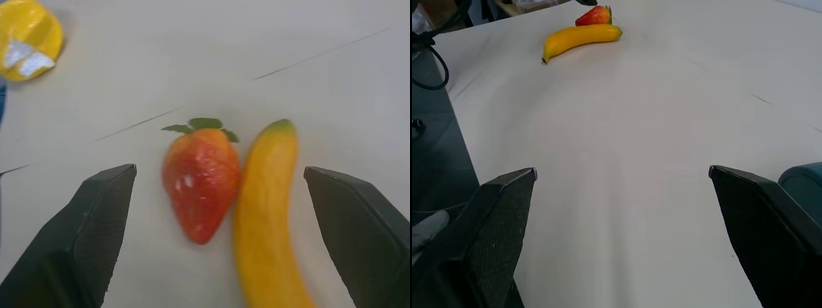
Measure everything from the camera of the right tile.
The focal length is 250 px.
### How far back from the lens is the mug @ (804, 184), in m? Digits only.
0.200

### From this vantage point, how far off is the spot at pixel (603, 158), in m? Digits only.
0.302

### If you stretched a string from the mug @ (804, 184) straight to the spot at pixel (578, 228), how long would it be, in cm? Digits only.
19.8

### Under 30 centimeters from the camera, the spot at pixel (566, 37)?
No.

